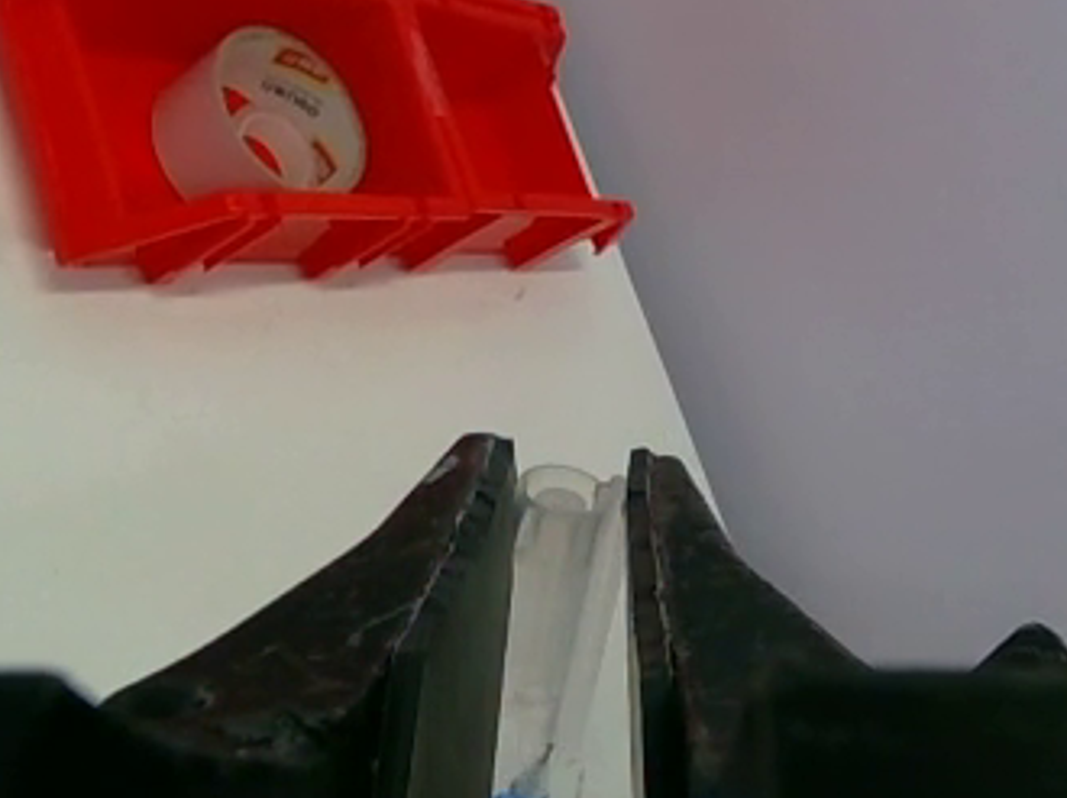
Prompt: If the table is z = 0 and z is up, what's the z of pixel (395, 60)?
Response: Approximately 7.0cm

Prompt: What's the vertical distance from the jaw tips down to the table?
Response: Approximately 31.7cm

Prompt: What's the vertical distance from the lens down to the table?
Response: Approximately 40.5cm

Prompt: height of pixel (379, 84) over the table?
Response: Approximately 5.7cm

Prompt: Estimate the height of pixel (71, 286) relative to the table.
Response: Approximately 0.0cm

